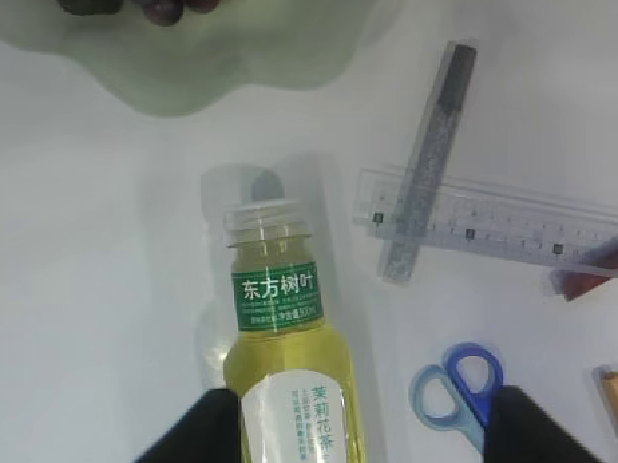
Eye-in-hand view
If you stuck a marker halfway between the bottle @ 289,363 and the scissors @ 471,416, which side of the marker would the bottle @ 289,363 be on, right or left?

left

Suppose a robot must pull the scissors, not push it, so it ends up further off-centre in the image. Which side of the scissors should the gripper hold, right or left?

right

